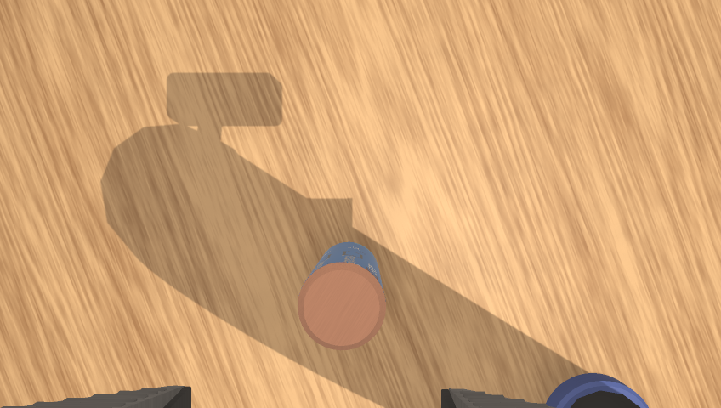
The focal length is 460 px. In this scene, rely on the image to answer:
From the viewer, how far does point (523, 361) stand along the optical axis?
0.403 m

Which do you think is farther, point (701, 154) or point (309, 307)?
point (701, 154)

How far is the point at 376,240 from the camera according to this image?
40.2 cm

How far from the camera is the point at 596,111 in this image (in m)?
0.400

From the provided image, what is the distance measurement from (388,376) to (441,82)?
26.4 centimetres

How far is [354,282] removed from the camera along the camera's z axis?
0.268m

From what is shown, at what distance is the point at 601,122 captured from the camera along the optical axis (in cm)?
40.0

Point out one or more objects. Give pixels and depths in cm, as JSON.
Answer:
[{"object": "can", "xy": [343, 298], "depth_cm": 26.9}]

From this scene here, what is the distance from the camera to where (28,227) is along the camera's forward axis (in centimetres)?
40.4

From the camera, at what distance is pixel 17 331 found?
405 mm

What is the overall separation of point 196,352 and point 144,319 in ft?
0.181

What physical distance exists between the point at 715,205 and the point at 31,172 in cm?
60.3

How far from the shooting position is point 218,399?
0.405 meters

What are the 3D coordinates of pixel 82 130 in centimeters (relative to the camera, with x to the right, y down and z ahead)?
(-24.5, -6.5, 40.2)

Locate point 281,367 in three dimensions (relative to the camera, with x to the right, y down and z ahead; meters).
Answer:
(-0.071, 0.145, 0.404)

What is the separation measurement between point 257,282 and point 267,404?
10.9cm

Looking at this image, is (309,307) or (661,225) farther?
(661,225)
